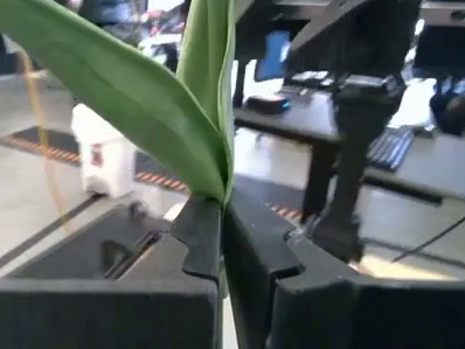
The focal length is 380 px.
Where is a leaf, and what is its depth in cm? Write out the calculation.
Location: (126, 86)
Opposite edges: (66, 86), (108, 35)
Span in the image = sqrt((108 - 66)^2 + (86 - 35)^2) = 66 px
True span ≈ 1.7 cm
Depth = focal length * true span / span in the image = 380 * 1.7 / 66 = 9.8 cm
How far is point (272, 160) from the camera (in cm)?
348.8
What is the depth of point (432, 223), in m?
2.573
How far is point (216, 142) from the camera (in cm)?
10.2
